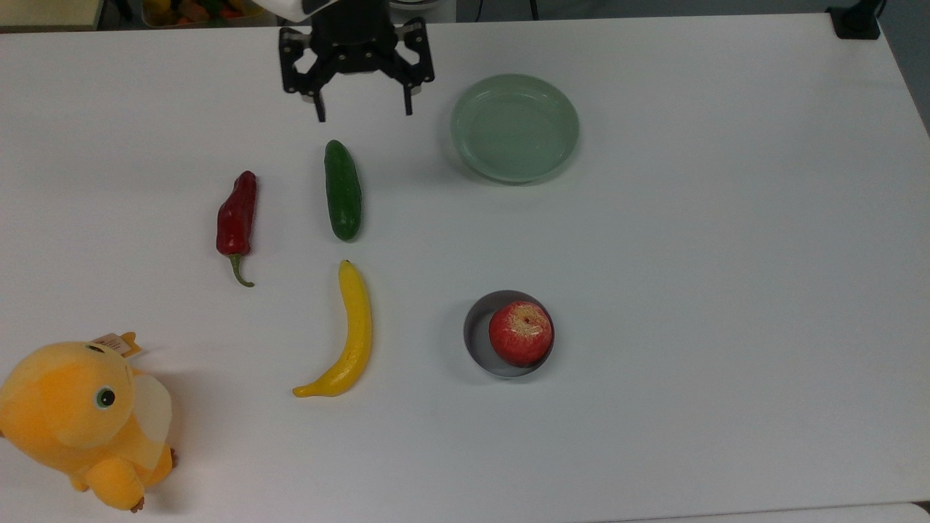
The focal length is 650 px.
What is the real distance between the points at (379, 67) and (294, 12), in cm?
14.3
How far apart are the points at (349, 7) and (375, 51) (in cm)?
7.0
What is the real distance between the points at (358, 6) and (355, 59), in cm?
8.2
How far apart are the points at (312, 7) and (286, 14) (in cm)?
2.2
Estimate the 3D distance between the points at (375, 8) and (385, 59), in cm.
6.8
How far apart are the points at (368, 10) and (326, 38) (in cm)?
4.9
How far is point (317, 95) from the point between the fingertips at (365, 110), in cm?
5.8
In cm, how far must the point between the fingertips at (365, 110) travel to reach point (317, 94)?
5.8
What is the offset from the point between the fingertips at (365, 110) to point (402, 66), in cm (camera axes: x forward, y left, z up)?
-3.3, -4.4, 3.7
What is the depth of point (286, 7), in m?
0.50
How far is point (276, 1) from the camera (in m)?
0.50
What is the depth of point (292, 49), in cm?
61.1
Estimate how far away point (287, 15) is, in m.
0.51
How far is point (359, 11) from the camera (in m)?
0.56
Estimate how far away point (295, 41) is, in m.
0.61
